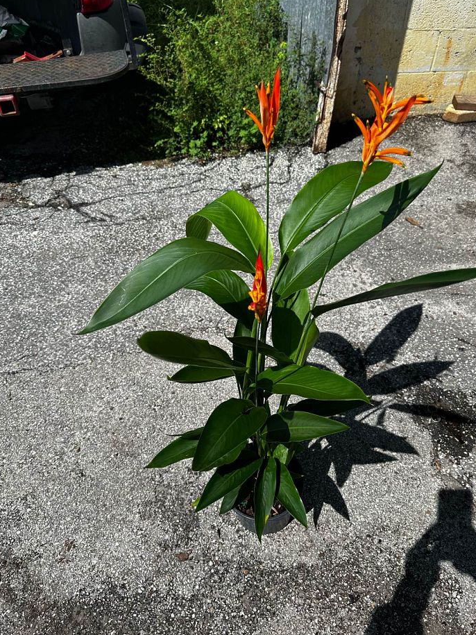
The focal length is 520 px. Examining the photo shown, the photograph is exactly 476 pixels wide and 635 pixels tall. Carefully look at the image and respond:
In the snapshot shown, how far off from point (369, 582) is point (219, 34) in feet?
15.9

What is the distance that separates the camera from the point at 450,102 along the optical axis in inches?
192

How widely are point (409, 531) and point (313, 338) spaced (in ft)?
3.46

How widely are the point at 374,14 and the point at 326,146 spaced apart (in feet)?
3.61

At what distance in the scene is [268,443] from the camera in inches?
80.5

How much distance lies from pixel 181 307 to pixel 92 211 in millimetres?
1395

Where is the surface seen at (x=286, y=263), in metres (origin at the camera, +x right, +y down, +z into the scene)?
(0.18, -0.20, 1.95)

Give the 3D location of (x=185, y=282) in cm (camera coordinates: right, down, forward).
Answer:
(-14, -9, 140)

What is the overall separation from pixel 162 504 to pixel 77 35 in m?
3.89

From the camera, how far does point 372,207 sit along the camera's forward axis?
1.72 meters

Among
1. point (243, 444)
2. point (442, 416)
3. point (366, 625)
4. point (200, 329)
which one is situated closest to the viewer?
point (243, 444)

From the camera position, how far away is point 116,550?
221cm

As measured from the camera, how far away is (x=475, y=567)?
210cm

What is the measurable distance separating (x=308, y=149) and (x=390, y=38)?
1.14 metres

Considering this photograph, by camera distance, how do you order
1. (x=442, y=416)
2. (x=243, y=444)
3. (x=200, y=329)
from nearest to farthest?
(x=243, y=444)
(x=442, y=416)
(x=200, y=329)

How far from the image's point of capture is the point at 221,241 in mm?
3773

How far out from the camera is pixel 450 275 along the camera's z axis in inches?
54.7

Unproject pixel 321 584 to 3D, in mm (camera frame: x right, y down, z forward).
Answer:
(328, 1046, 2068)

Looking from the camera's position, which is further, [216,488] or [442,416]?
[442,416]

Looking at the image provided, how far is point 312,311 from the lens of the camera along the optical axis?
1710 mm

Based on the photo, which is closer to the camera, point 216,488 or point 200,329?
point 216,488

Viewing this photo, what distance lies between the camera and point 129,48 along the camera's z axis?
164 inches
